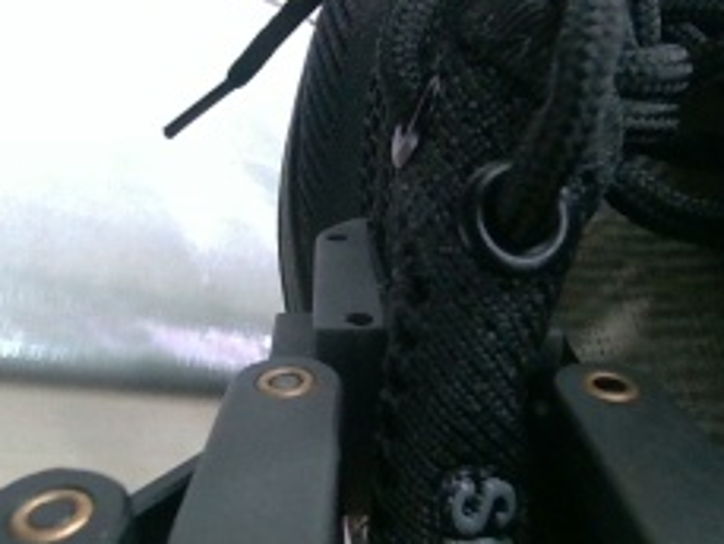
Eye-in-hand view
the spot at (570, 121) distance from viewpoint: 7.4 cm
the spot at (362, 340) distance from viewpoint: 8.7 cm
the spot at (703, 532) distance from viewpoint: 5.7 cm
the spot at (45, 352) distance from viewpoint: 37.5 cm
